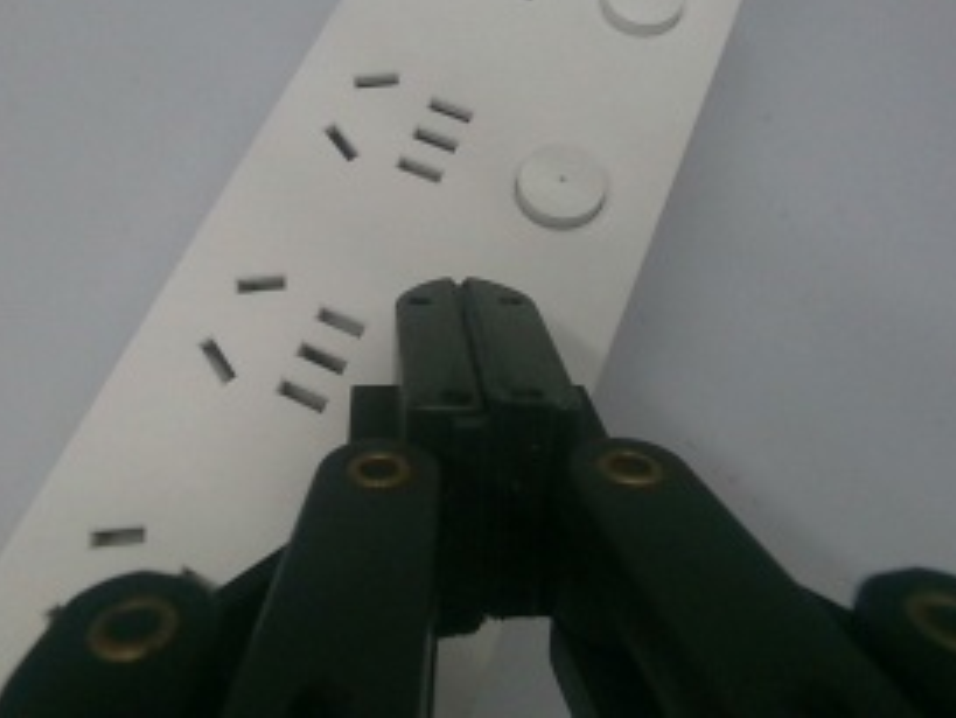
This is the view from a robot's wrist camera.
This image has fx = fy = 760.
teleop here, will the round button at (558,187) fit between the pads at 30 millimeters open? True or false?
True.
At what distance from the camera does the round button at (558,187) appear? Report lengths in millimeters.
Its depth is about 121 millimeters.
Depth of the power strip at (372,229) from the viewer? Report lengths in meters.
Somewhere near 0.121 meters.
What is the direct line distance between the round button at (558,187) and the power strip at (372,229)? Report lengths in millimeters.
The distance is about 30 millimeters.
